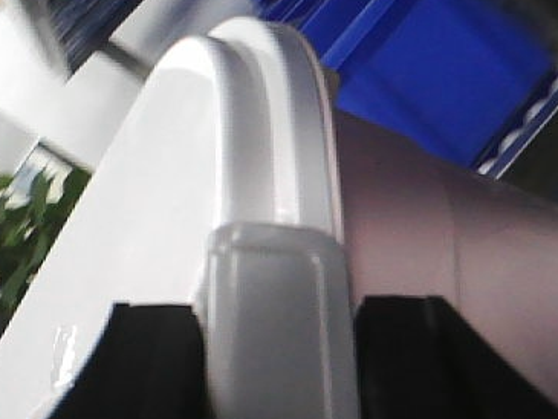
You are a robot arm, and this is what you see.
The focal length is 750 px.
The spot at (220,340) lies at roughly 9.4 centimeters from the camera.
The spot at (20,384) appears at a camera distance of 23.5 centimeters.
The segment joining the spot at (514,406) and the spot at (220,340) has a length of 3.4 centimeters.
The distance from the camera to the spot at (548,266) is 16.2 centimeters.
The z-distance from the camera to the spot at (240,280) is 10.0 centimeters.
Straight-line distance, the spot at (20,384) to the spot at (548,266): 15.9 centimeters.
